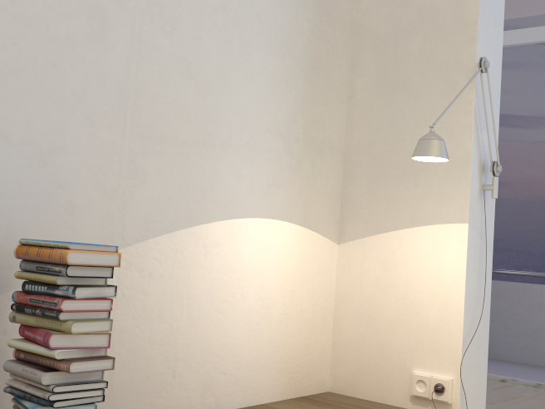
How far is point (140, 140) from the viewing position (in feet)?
9.24

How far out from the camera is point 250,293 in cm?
340

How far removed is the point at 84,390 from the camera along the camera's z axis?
80.9 inches

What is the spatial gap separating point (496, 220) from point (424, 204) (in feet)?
22.3

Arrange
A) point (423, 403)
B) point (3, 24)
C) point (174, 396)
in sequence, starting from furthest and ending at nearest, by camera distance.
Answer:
point (423, 403) > point (174, 396) > point (3, 24)

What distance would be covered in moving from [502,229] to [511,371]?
13.2ft

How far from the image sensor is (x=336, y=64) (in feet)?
13.0

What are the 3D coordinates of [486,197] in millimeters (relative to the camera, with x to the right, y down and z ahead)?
(1077, -37, 3805)

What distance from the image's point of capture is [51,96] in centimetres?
247

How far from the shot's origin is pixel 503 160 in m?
10.2

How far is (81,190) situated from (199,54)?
2.80 ft

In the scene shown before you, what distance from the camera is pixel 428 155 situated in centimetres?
304

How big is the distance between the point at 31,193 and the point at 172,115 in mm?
744

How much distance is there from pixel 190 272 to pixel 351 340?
48.1 inches

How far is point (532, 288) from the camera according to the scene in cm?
706

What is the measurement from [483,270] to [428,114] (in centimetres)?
83

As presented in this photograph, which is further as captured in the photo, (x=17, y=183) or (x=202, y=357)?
(x=202, y=357)

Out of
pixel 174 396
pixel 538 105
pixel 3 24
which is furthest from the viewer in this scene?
pixel 538 105

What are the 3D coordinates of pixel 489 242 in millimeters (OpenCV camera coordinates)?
(1105, 191, 3852)

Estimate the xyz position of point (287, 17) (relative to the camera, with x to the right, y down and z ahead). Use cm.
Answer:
(7, -92, 360)

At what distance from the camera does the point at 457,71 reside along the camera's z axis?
3.72m

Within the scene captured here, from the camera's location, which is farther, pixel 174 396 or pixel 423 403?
pixel 423 403

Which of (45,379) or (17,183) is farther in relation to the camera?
(17,183)
